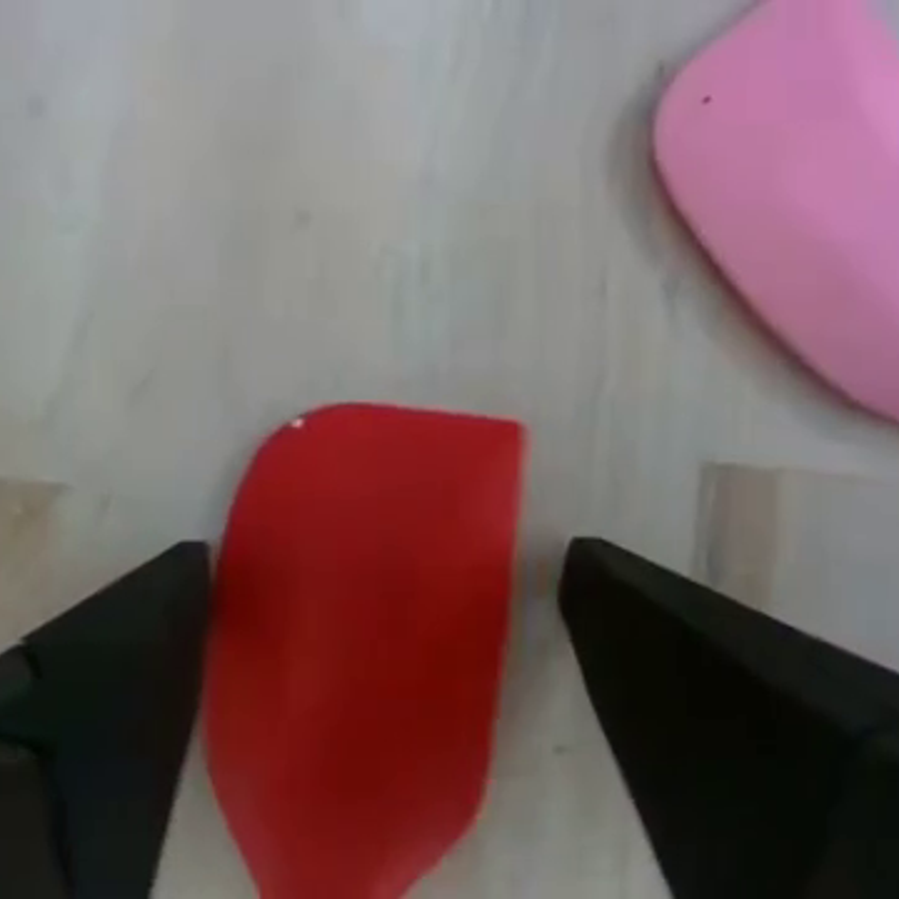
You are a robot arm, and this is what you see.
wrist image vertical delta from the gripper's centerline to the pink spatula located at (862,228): 46 mm up.
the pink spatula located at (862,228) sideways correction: 52 mm right.
